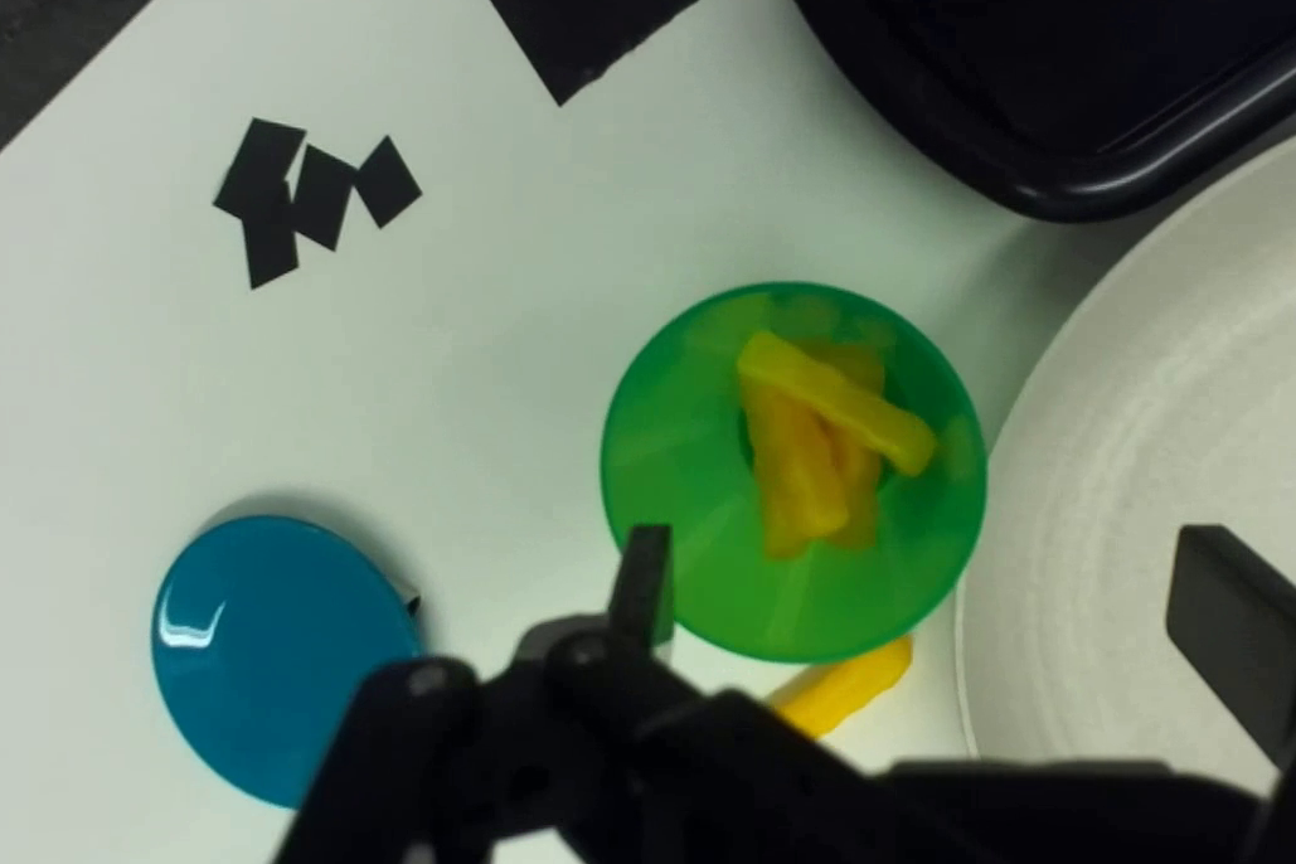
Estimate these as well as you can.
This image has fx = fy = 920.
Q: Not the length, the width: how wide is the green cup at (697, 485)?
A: about 8.6 cm
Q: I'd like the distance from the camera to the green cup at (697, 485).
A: about 22.4 cm
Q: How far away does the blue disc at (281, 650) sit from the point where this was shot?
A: about 29.6 cm
